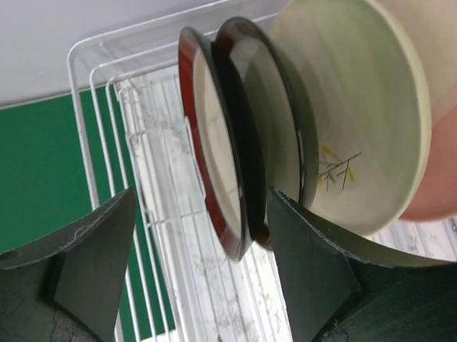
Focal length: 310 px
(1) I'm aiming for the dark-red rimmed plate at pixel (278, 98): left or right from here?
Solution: right
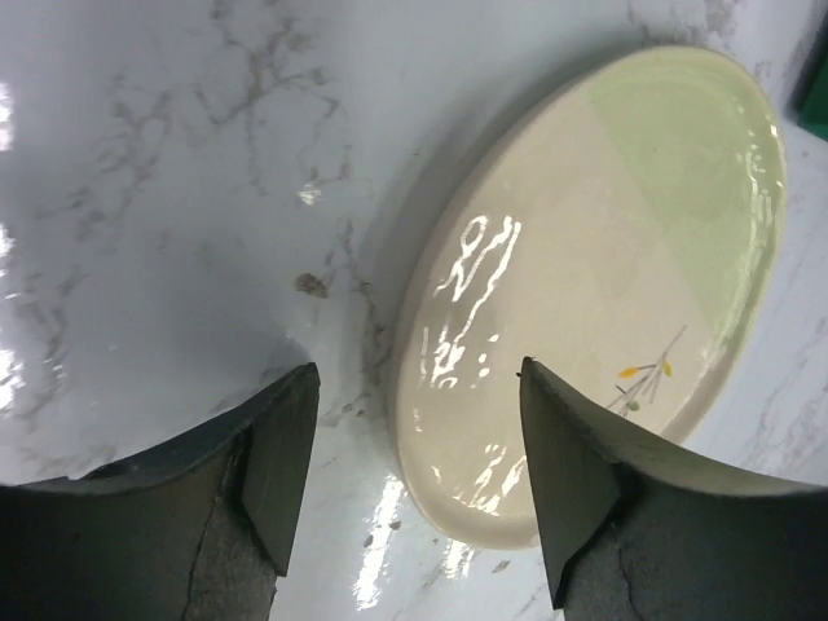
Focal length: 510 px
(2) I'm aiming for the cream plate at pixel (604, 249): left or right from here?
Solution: right
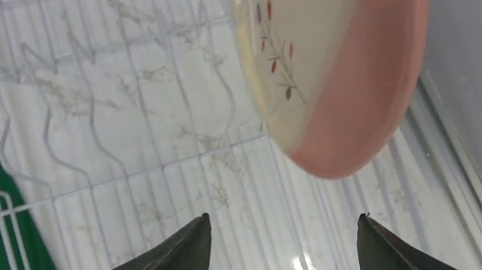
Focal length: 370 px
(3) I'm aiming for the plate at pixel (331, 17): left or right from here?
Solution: right
